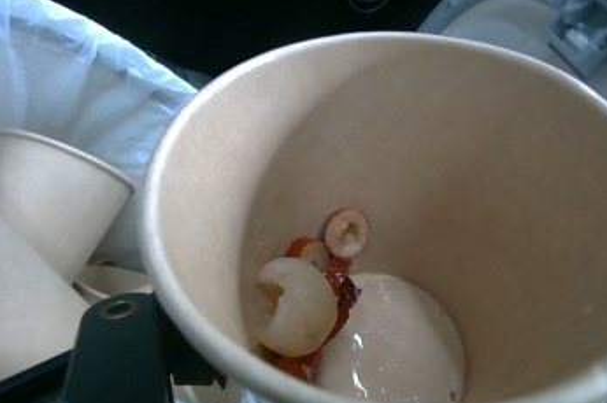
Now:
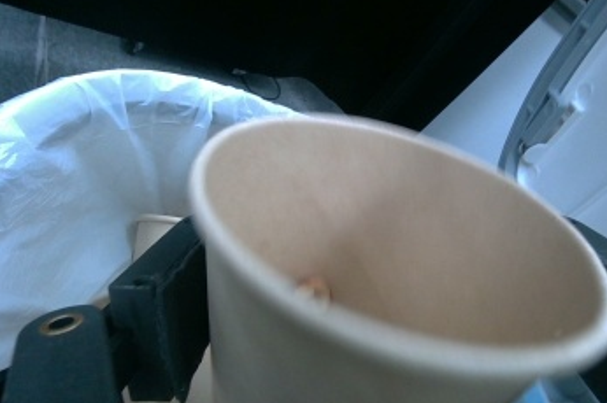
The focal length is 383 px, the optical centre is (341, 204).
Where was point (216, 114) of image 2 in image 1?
[100, 55]
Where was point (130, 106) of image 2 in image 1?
[14, 20]
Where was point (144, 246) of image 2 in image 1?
[2, 158]
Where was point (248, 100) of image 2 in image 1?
[132, 52]
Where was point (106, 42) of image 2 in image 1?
out of view
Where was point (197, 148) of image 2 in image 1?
[75, 81]
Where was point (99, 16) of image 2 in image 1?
out of view
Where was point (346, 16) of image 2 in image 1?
[264, 33]
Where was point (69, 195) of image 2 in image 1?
out of view
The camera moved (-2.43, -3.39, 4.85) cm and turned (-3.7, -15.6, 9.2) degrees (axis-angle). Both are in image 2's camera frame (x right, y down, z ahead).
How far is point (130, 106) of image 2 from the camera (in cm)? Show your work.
Same point in image 1: (14, 20)
Lens distortion: small
Corrected for the turn = (14, 20) rotated by (3.7, 15.6, -9.2) degrees = (136, 63)
Shift in y = 63 − 106 = -43 px
Pixels from centre = 63 − 204 = -141 px
Depth = (focal length × move down − pixels from centre × move ahead) ÷ shift = (383 × (-3.39) − (-141) × 4.85) ÷ (-43) = (-1298.37 − (-683.85)) ÷ (-43) = -614.52 ÷ (-43) = 14.3 cm
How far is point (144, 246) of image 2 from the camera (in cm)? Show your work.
Same point in image 1: (2, 158)
Lens distortion: small
Corrected for the turn = (2, 158) rotated by (3.7, 15.6, -9.2) degrees = (149, 181)
Shift in y = 181 − 246 = -65 px
Pixels from centre = 181 − 204 = -23 px
Depth = (focal length × move down − pixels from centre × move ahead) ÷ shift = (383 × (-3.39) − (-23) × 4.85) ÷ (-65) = (-1298.37 − (-111.55)) ÷ (-65) = -1186.82 ÷ (-65) = 18.3 cm
